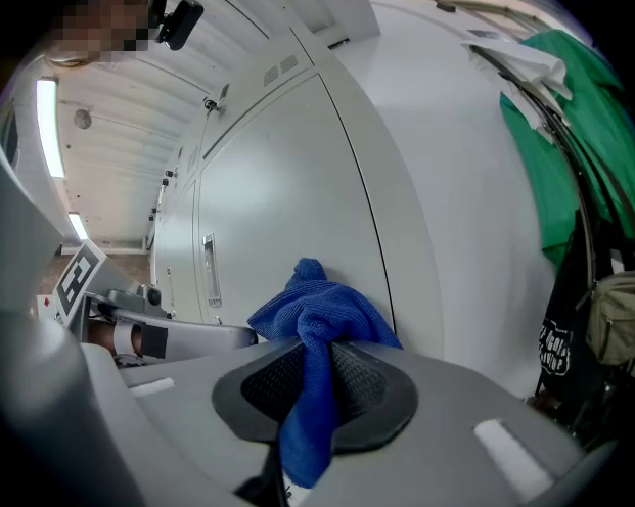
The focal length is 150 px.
Q: does the surface at (235, 130) sit further than 0.4 metres away from the lens
A: Nope.
Q: does the cloth at (318, 312) sit further than 0.2 metres away from the lens
A: Nope.
Q: does the surface at (287, 186) sit further than 0.33 metres away from the lens
A: Nope.
Q: does the surface at (182, 312) sit further than 0.1 metres away from the lens
A: Yep.
Q: does the surface at (304, 365) sit further than 0.04 metres away from the lens
A: Yep.
Q: does the surface at (319, 245) sit further than 0.058 metres away from the lens
A: Yep.
Q: How far does the camera sit from the surface at (363, 368)? Use m.
A: 0.064 metres.
Q: Tell me the distance from the viewpoint to the surface at (179, 202). Use m.
A: 0.307 metres.
